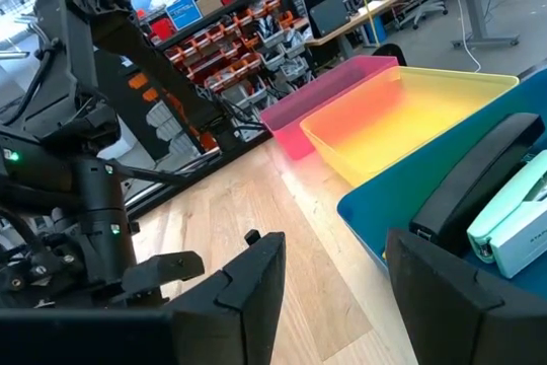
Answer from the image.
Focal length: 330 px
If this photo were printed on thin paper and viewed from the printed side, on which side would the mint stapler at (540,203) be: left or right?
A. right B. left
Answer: A.
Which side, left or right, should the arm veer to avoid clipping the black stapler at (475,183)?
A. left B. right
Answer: A.
